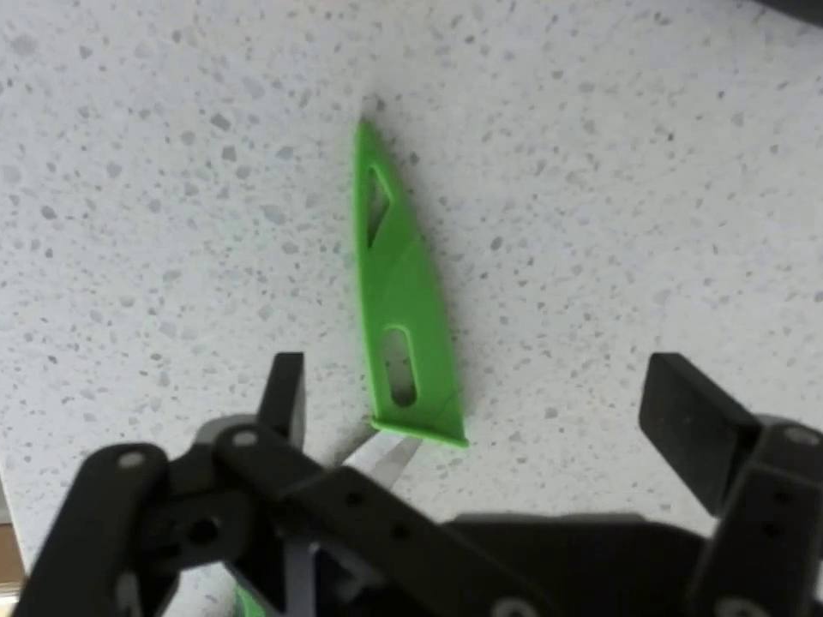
### What is the length of the green knife sheath at its widest or tallest, whichever is longer? Tell me briefly.
The longest measurement of the green knife sheath is around 8.9 centimeters.

### Looking at the green knife sheath, how wide is it? Tell me briefly.
For the green knife sheath, the width is 2.4 centimeters.

### How far from the camera would you say the green knife sheath is? Tell me briefly.
In this image, the depth of the green knife sheath is roughly 18.2 centimeters.

